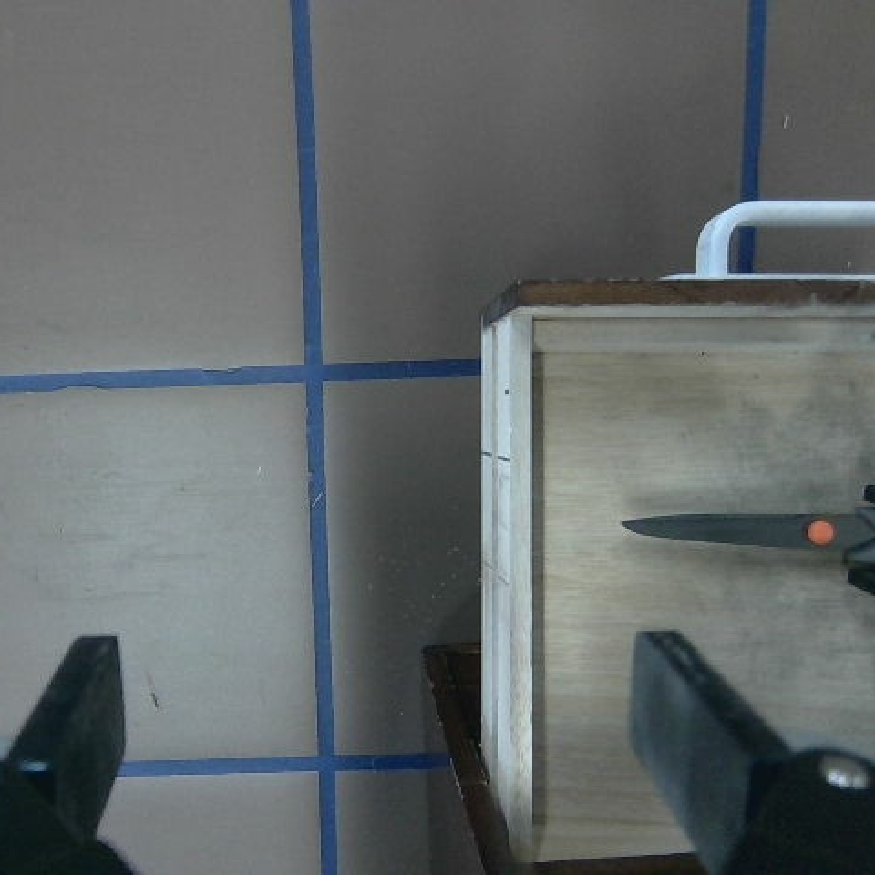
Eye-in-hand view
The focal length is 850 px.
- the scissors at x=854, y=536 from gripper fingertips (centimeters): 30
